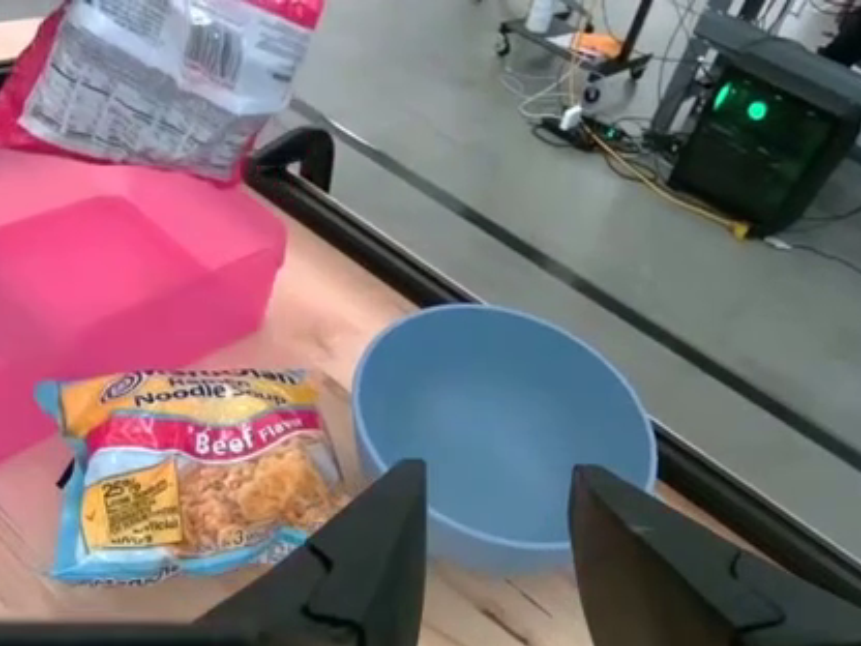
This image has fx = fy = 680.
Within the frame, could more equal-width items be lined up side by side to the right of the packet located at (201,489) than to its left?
yes
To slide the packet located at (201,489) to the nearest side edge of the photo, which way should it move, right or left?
left
